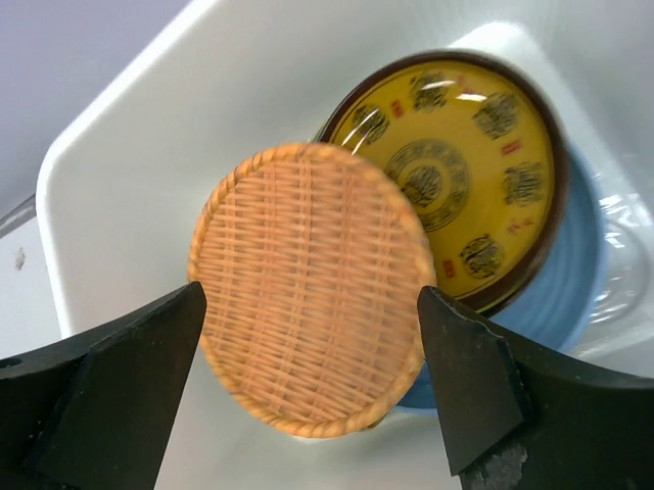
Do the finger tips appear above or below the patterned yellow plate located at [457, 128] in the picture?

The finger tips appear below the patterned yellow plate located at [457, 128] in the picture.

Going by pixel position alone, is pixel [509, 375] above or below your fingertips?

In the image, pixel [509, 375] is below the fingertips.

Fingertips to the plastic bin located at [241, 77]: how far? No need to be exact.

Around 18 cm to the plastic bin.

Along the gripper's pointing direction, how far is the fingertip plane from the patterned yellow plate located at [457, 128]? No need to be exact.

About 11 cm along the axis.

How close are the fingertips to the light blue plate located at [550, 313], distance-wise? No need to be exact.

13 cm from the fingertips.

